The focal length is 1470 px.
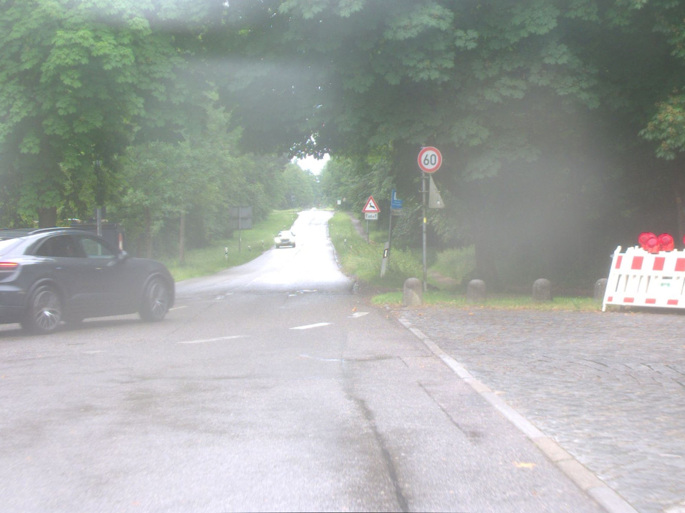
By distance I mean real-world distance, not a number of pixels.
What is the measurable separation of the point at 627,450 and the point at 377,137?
2879 cm

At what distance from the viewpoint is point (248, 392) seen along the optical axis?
13.4m

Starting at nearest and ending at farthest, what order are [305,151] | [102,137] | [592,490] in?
[592,490]
[102,137]
[305,151]

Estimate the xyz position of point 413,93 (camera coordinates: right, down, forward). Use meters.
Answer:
(1.72, -3.93, 35.58)

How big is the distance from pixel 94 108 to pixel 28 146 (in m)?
6.41

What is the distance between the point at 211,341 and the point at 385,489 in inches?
454

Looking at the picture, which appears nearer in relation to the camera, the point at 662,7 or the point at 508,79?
the point at 508,79

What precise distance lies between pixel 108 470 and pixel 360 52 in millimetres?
26402

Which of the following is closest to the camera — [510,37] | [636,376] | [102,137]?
[636,376]

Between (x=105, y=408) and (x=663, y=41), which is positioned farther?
(x=663, y=41)

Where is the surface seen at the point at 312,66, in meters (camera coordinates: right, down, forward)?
(-0.74, -4.70, 36.55)

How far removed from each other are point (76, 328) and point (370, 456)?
46.5 ft

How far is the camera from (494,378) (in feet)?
47.9

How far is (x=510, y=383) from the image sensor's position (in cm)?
1402

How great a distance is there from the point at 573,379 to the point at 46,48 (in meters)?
22.6

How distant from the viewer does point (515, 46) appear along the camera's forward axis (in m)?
34.4

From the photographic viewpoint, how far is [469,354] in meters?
17.5

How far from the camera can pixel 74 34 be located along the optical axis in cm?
3339

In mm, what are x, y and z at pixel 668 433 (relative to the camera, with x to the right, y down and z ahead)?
(2320, 1254, 10471)

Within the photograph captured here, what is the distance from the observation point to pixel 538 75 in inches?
1359

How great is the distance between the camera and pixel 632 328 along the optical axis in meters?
21.1

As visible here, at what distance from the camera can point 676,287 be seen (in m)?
24.1

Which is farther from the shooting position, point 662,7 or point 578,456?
point 662,7
